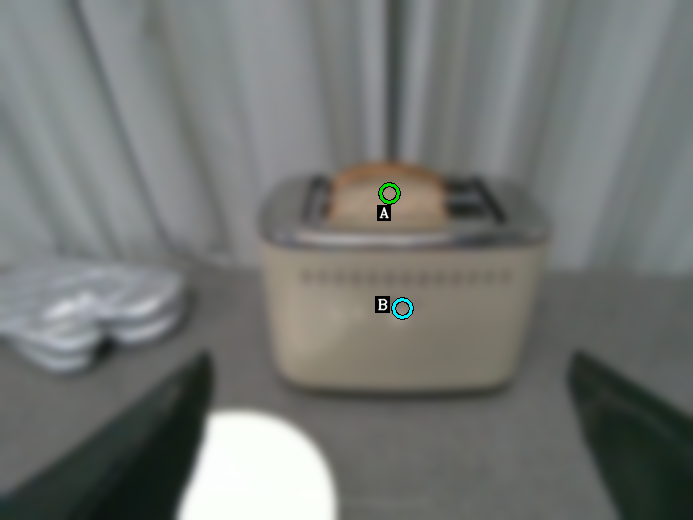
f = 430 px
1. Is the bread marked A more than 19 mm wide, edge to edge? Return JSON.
{"result": true}
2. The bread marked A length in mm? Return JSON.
{"result_mm": 95}
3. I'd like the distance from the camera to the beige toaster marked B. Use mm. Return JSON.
{"result_mm": 364}
